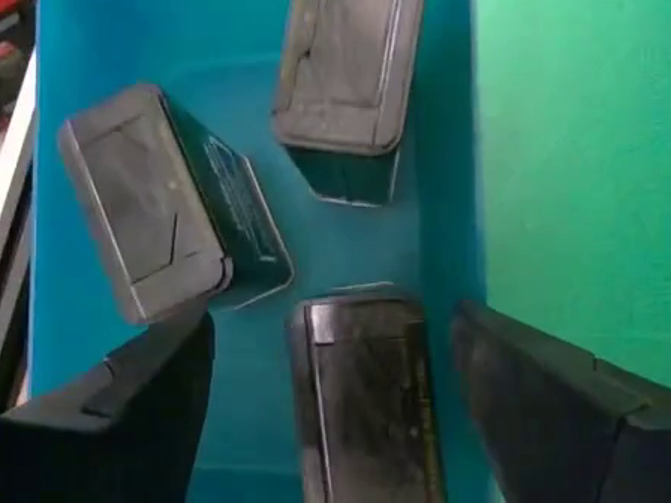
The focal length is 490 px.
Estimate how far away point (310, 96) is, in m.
0.112
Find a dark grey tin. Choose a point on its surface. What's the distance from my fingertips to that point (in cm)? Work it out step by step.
Where the fingertips would meet: at (329, 323), depth ≈ 11.0 cm
Dark grey tin: at (363, 391), depth ≈ 10.5 cm
Ahead = object depth - fingertip depth = 10.5 - 11.0 = -0.5 cm
Right of the fingertips ≈ 0.7 cm
Down from the fingertips ≈ 1.4 cm
Straight-line distance = √(ahead² + right² + down²) = √((-0.5)² + 0.7² + 1.4²) = 1.6 cm
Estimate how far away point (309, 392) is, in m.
0.108
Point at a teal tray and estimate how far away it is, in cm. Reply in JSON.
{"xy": [59, 249], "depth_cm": 14.6}
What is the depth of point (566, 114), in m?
0.182
